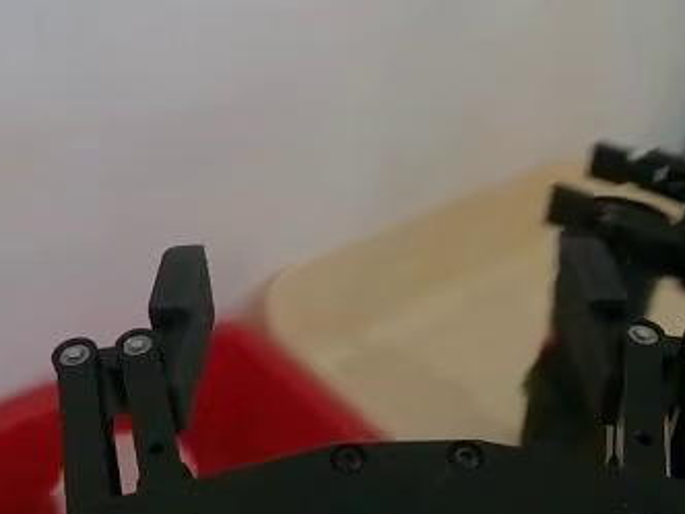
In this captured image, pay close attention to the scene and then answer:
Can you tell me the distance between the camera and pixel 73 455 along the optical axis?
13.9 centimetres

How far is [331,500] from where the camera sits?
11.4 cm

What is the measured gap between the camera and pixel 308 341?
1.616ft

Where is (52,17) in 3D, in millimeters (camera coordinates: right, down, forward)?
(-106, -88, 293)

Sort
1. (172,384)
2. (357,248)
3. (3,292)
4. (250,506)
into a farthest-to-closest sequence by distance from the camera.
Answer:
(357,248), (3,292), (172,384), (250,506)

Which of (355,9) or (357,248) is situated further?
(357,248)

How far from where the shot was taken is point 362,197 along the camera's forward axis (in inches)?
19.67

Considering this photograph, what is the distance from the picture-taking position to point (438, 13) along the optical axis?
1.509 ft

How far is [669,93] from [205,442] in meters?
0.588

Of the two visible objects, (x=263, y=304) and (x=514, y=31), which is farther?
(x=514, y=31)

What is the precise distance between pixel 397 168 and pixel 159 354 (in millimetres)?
373

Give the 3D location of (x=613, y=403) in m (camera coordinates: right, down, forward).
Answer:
(0.049, 0.026, 0.147)

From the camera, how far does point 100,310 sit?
0.380 m

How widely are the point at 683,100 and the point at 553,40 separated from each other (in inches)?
13.05

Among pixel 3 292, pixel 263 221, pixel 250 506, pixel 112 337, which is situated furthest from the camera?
pixel 263 221

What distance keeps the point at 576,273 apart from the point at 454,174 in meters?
0.412

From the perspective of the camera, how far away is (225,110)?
1.246 ft

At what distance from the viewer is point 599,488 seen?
114 mm

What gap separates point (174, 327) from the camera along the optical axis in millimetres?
162

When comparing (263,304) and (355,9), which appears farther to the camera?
(263,304)

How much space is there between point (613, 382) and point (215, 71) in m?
0.263

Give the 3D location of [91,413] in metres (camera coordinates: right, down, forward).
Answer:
(-0.044, 0.027, 0.145)

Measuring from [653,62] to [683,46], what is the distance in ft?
0.196
